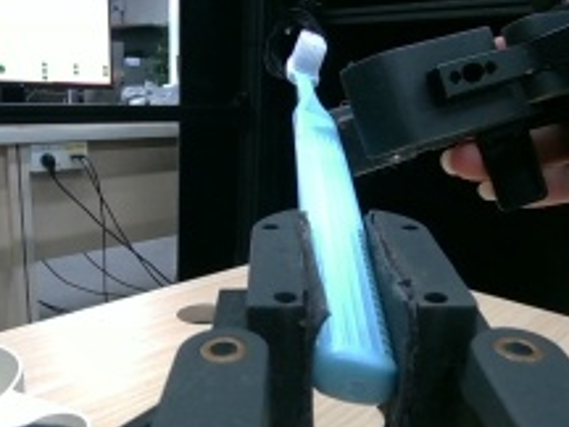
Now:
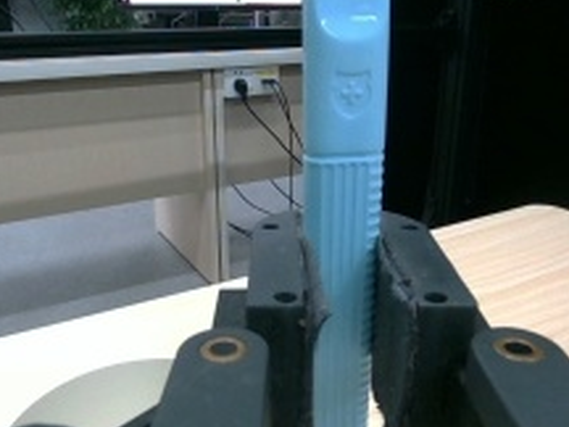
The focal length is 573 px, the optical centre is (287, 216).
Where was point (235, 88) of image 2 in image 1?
[42, 162]
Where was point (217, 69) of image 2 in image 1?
[23, 144]
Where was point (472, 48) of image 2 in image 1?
[265, 126]
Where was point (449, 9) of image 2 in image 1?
[242, 92]
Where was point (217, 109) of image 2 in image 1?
[23, 183]
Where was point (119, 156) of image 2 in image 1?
out of view
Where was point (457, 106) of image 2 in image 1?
[255, 176]
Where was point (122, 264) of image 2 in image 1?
out of view
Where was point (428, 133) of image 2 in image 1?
[232, 201]
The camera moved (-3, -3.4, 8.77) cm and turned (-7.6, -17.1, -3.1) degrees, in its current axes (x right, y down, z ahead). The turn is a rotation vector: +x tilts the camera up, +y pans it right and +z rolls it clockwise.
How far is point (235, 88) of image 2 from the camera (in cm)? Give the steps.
In image 1: (42, 162)
Lens distortion: small
Corrected for the turn = (42, 162) rotated by (7.6, 17.1, 3.1) degrees = (228, 82)
Shift in x = 228 - 235 = -7 px, too small to triangulate
Estimated depth ≈ 158.7 cm
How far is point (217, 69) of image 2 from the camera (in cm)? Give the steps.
In image 1: (23, 144)
Lens distortion: small
Corrected for the turn = (23, 144) rotated by (7.6, 17.1, 3.1) degrees = (212, 65)
Shift in x = 212 - 217 = -5 px, too small to triangulate
Estimated depth ≈ 155.1 cm
